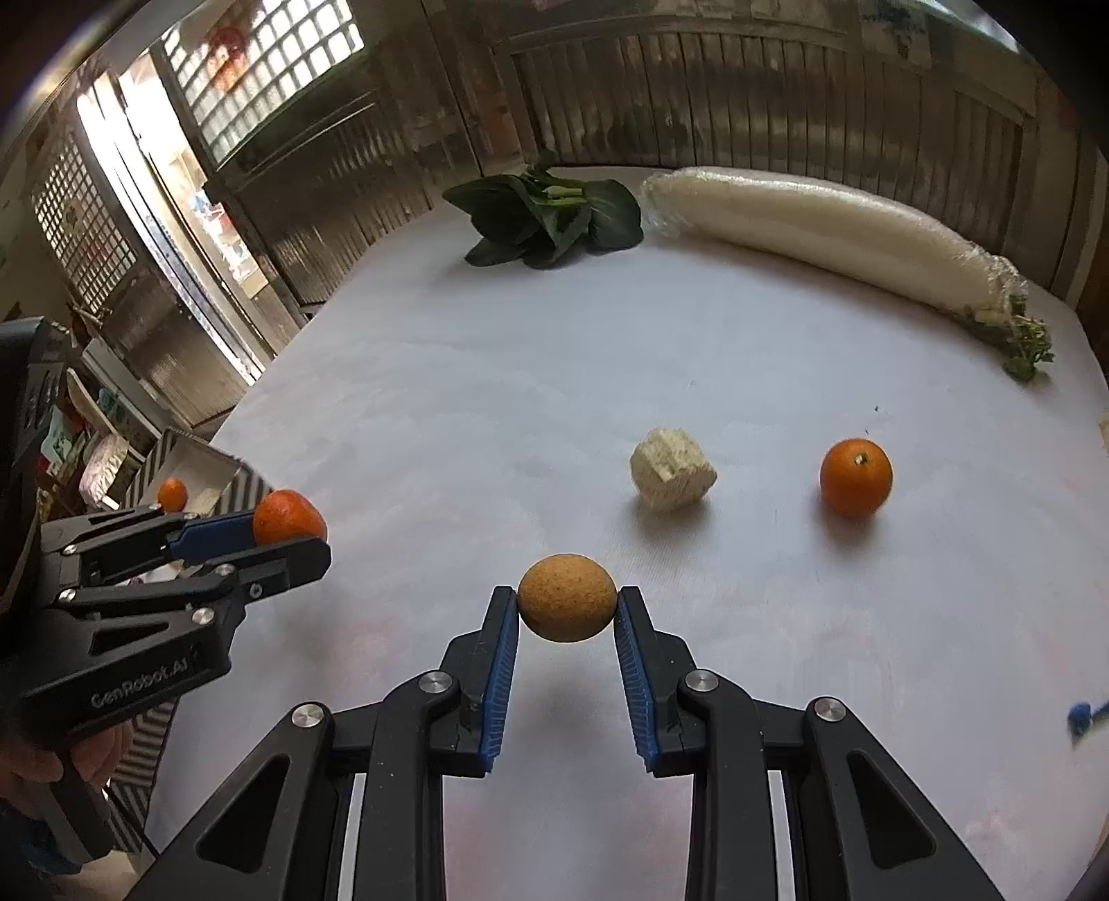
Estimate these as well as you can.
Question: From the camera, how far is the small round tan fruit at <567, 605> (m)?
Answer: 0.110 m

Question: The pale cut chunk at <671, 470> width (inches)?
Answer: 1.2 in

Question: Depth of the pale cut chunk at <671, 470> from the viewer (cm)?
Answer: 15.3 cm

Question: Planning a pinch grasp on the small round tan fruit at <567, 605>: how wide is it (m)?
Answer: 0.027 m

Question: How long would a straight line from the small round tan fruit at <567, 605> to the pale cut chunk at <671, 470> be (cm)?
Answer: 6.9 cm

